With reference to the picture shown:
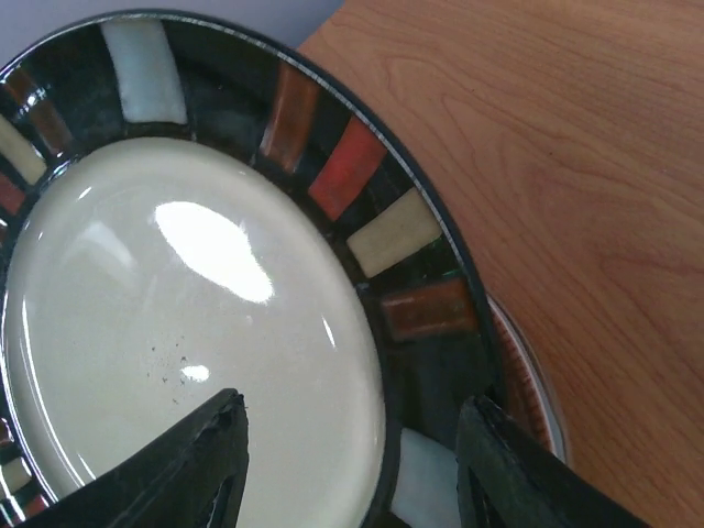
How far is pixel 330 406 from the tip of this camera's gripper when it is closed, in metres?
0.048

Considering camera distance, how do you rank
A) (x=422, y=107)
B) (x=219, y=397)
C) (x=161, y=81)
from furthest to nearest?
(x=422, y=107) → (x=161, y=81) → (x=219, y=397)

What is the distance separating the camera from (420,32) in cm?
29.1

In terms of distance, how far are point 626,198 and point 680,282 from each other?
40 mm

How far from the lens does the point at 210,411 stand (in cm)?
7.6

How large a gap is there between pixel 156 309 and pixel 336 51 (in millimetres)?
265

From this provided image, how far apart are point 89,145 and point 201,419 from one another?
0.122m

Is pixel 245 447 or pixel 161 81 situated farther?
pixel 161 81

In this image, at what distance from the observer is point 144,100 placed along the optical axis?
13.3 centimetres

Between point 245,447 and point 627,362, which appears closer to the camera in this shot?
point 245,447

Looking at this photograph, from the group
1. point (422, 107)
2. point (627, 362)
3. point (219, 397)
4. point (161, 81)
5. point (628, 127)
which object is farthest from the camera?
point (422, 107)

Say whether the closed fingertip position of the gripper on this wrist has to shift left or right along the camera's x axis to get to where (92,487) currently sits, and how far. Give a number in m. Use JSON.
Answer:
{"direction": "left", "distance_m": 0.034}

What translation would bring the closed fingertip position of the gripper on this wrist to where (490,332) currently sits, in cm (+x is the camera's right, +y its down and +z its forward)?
(3.0, -1.6, 0.2)

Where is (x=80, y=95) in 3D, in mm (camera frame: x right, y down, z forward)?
(-88, -54, 138)

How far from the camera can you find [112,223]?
0.514 ft

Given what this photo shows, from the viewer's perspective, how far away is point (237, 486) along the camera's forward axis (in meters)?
0.087

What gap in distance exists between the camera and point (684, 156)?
0.167m

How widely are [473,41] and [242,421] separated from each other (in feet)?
0.843

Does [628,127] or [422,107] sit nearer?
[628,127]

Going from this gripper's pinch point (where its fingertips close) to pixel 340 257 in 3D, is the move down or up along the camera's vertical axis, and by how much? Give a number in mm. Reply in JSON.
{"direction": "up", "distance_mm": 34}

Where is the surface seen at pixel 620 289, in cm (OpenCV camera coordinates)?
(10.1, 1.0, 16.0)

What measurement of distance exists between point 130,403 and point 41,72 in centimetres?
11.8

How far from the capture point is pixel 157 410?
158 millimetres

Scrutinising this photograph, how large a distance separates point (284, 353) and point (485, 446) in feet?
0.265

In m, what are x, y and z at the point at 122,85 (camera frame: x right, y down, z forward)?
(-0.070, -0.054, 0.131)

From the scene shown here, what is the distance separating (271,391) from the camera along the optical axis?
0.145 meters

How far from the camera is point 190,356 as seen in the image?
15.2 centimetres
